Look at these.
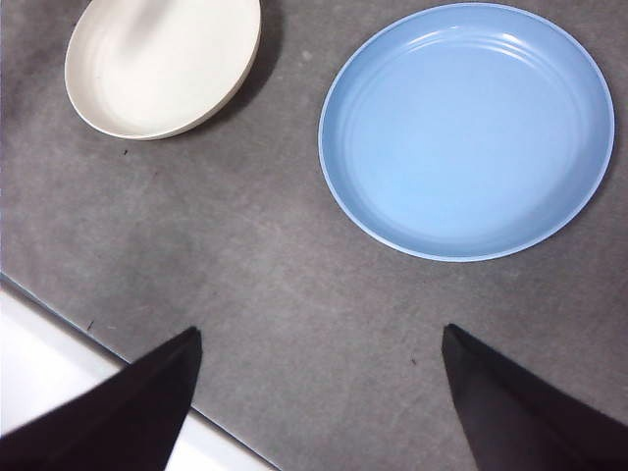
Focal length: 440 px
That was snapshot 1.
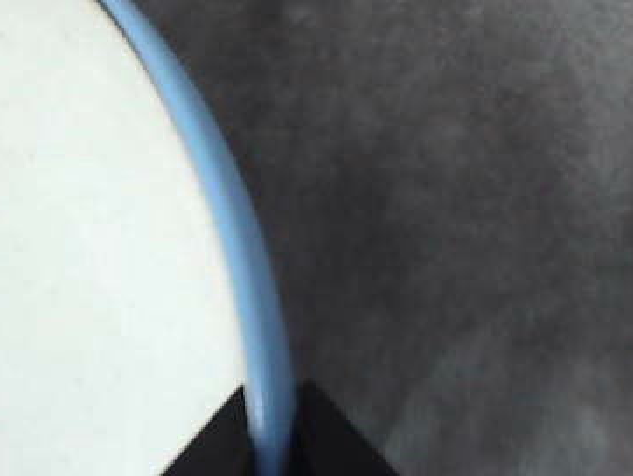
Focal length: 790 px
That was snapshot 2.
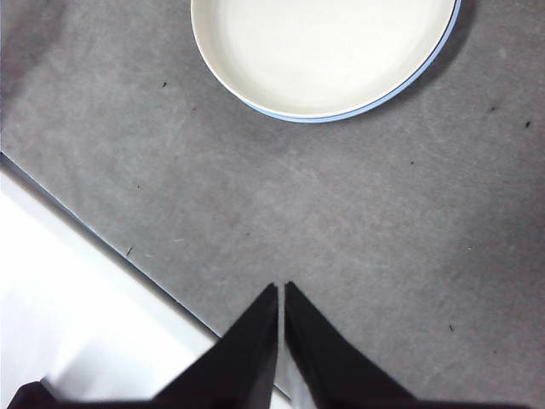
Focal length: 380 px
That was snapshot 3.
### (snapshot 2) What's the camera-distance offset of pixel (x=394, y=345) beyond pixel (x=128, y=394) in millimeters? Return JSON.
{"value_mm": 50}

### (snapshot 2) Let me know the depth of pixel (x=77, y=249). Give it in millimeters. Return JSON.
{"value_mm": 148}

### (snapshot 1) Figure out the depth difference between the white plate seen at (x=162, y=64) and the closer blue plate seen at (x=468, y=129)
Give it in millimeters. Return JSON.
{"value_mm": 92}

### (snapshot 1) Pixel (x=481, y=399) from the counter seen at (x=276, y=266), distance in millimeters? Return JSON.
{"value_mm": 262}

